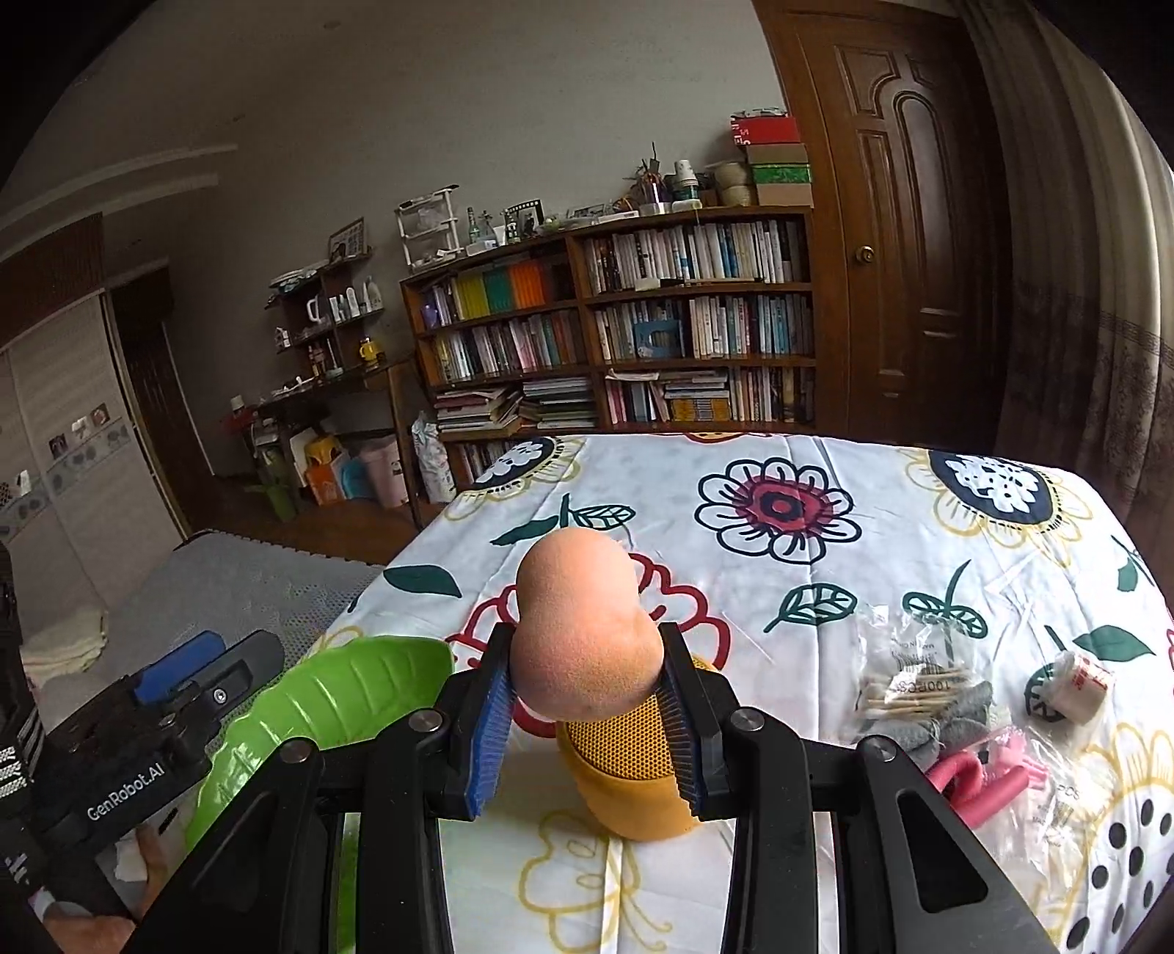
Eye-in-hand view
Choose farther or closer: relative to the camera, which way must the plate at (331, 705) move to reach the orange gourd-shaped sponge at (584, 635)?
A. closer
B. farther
A. closer

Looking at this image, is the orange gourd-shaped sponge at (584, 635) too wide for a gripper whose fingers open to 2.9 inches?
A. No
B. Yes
A. No

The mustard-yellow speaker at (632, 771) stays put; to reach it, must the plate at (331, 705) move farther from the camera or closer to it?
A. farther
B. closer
B. closer

